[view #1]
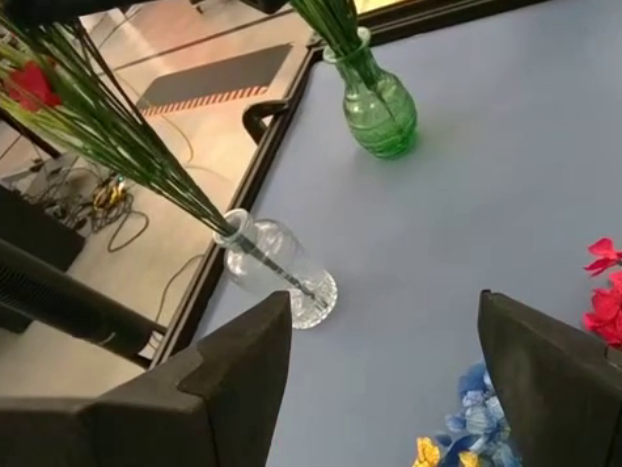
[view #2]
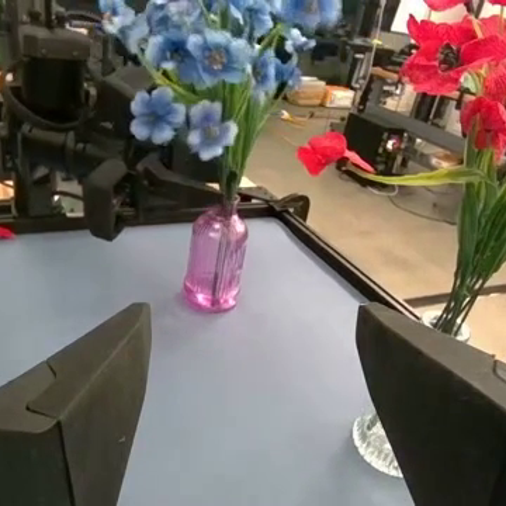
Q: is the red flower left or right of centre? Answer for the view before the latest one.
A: left
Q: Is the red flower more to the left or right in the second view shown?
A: right
